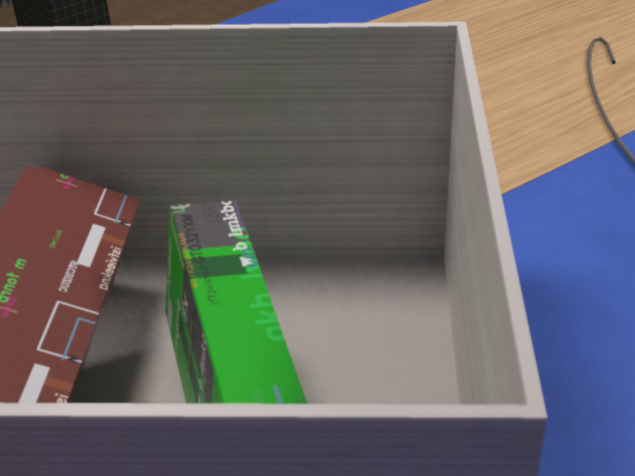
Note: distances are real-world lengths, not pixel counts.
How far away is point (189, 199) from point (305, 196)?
0.076m

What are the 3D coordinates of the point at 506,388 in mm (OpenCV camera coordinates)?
(68, 55, 331)

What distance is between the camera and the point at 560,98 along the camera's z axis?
79.4cm

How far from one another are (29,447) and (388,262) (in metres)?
0.351

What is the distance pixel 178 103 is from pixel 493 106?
0.333 m

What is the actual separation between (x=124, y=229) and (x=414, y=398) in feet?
0.637

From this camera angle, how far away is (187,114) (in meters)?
0.559

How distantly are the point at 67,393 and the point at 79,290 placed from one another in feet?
0.233

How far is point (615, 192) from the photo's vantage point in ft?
2.222

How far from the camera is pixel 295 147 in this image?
22.42 inches

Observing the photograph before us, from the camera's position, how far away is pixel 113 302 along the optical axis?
0.593m

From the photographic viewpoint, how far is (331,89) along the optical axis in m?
0.544

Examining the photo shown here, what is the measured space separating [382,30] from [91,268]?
0.210 m

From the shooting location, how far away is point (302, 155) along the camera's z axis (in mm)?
573

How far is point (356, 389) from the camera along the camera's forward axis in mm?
522

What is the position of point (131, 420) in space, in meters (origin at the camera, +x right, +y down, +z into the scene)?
(-0.058, 0.057, 0.289)

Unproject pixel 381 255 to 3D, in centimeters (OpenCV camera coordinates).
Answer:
(4.3, 1.2, 61.7)

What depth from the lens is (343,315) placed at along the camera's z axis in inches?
22.57
